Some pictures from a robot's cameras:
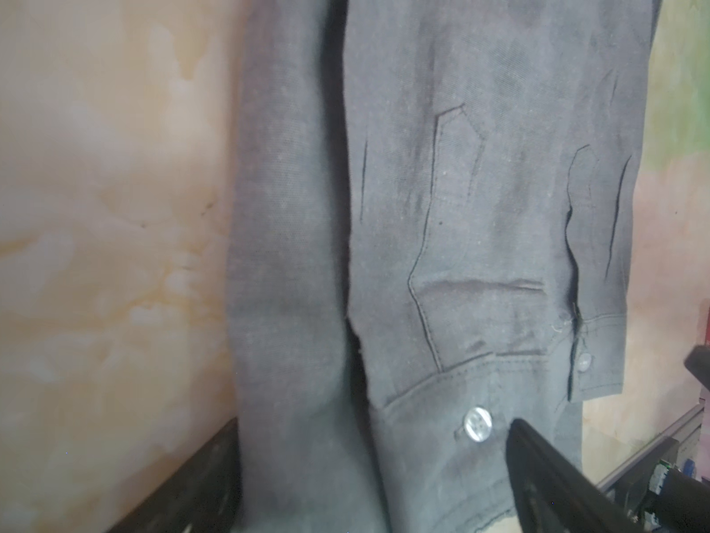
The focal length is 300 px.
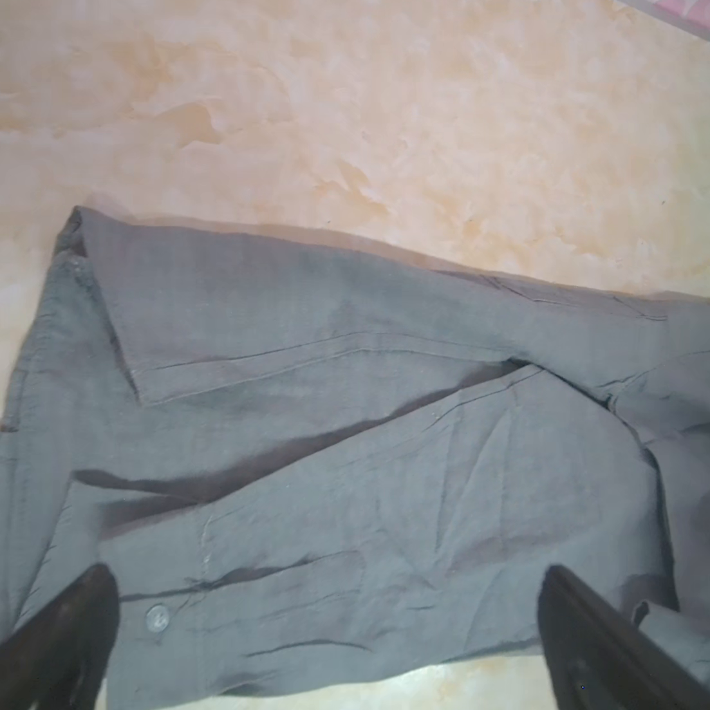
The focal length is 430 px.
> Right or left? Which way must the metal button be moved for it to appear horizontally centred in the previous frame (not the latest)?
left
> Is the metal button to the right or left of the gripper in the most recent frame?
left
